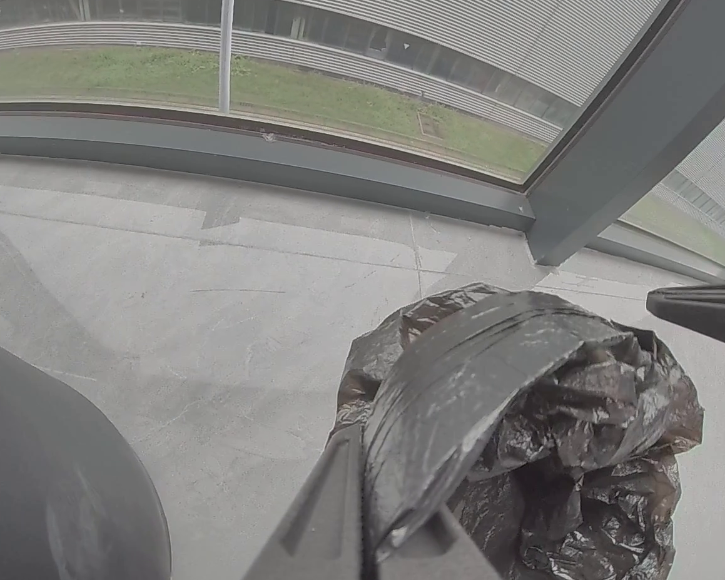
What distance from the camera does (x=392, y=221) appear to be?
0.519 meters

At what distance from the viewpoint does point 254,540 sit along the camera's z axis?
0.897 ft

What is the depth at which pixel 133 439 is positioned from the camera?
27.8 cm

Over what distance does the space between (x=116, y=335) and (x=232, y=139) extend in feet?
1.055

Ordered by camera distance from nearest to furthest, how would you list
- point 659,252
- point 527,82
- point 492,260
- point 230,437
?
point 230,437, point 527,82, point 492,260, point 659,252

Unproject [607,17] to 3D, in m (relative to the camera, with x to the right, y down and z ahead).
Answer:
(0.361, -0.389, 0.300)

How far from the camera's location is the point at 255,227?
1.434ft

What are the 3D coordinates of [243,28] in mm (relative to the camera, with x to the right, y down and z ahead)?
(-160, -345, 334)

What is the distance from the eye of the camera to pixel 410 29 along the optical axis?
351 millimetres

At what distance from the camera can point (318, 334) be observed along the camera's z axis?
0.398m

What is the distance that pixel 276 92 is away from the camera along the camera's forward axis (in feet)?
1.395

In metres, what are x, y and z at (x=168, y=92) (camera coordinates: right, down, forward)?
(-0.303, -0.300, 0.400)

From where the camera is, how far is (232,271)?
15.67 inches

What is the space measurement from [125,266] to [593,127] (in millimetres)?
743

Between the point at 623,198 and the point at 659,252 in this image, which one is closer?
the point at 623,198

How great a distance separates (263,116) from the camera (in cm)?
45.8

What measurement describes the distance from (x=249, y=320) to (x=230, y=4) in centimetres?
40.8

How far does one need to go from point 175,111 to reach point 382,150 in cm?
35.0

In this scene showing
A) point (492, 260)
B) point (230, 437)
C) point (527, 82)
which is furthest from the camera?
point (492, 260)

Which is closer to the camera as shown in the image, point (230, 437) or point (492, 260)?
point (230, 437)

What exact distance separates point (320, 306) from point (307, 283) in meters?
0.037

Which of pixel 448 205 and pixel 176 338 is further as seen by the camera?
pixel 448 205

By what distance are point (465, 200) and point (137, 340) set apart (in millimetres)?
530
